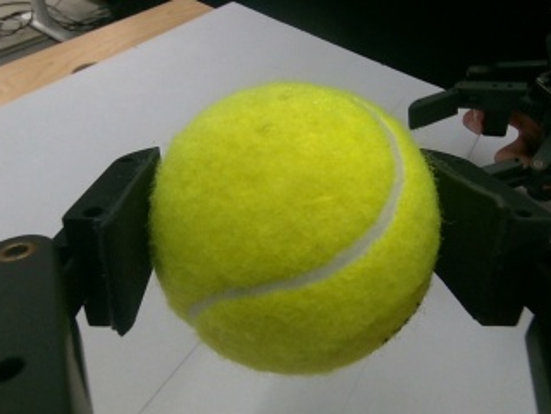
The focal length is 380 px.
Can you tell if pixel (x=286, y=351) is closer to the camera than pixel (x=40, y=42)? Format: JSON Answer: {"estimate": true}
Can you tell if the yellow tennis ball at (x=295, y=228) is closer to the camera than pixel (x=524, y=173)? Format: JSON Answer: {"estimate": true}
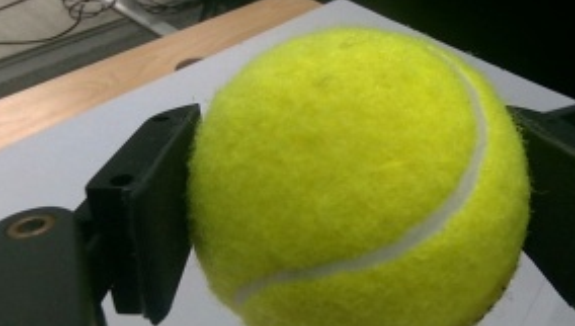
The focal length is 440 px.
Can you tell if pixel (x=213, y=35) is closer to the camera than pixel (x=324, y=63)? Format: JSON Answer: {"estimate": false}
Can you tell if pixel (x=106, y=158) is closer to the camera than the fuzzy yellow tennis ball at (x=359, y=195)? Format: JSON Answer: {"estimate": false}
